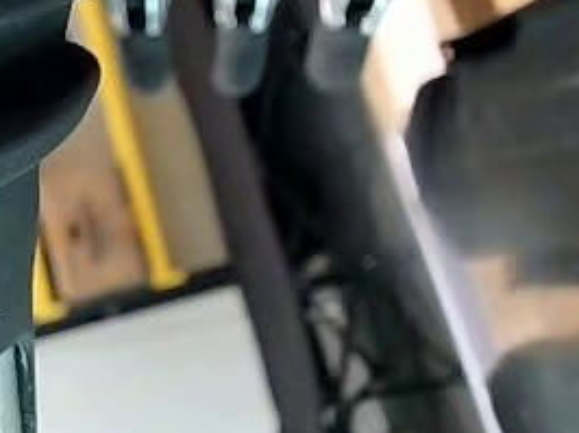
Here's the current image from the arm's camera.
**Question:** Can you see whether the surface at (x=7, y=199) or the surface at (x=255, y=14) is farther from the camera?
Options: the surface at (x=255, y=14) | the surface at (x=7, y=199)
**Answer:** the surface at (x=255, y=14)

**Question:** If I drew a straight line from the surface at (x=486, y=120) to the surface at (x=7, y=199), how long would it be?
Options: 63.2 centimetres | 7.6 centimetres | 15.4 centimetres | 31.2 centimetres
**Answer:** 31.2 centimetres

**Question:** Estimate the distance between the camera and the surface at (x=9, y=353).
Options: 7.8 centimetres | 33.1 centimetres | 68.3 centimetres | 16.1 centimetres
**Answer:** 7.8 centimetres

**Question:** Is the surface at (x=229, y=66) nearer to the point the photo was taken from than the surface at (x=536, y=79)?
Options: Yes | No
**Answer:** Yes

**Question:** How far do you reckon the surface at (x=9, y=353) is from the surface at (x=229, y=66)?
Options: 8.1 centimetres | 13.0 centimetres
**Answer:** 13.0 centimetres

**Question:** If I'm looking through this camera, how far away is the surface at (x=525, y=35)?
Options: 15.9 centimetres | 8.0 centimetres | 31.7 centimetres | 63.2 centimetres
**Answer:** 31.7 centimetres

